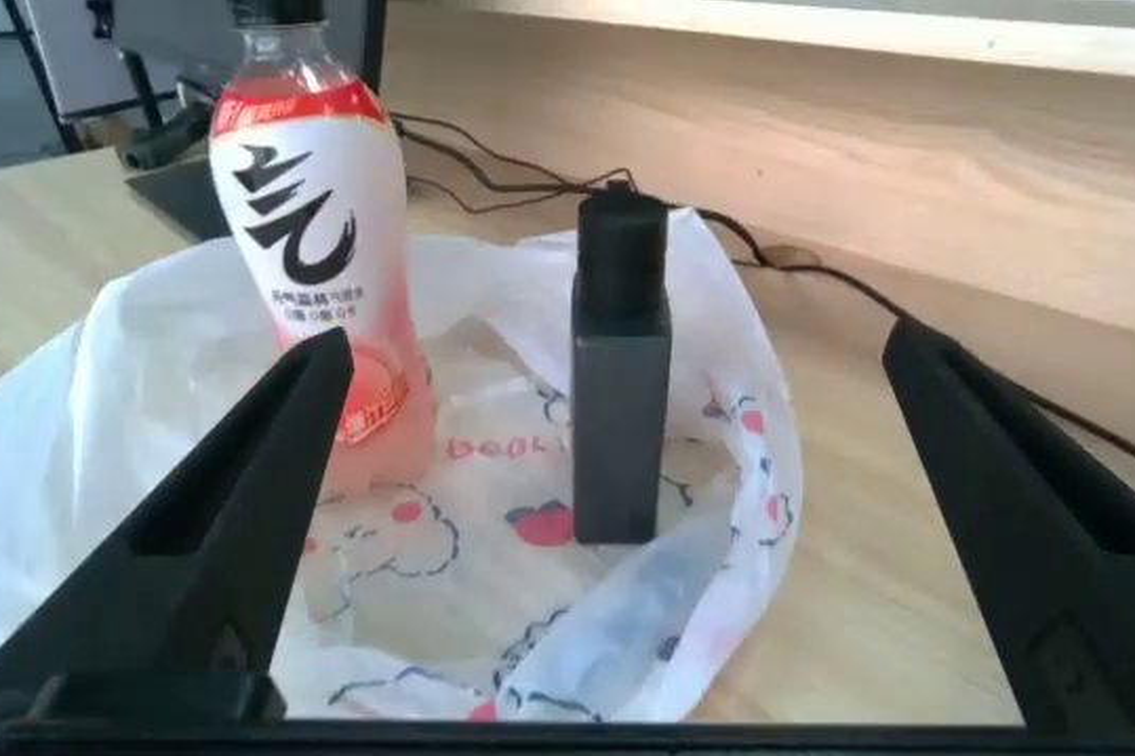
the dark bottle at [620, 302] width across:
0.033m.
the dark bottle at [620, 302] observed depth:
0.243m.
